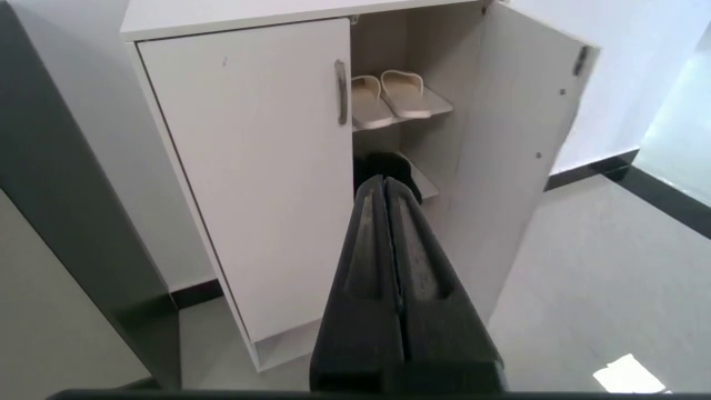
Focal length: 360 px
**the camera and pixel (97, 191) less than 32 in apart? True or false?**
true

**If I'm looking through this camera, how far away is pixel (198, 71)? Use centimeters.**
44.2 cm

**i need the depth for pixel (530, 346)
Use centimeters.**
89.8 cm

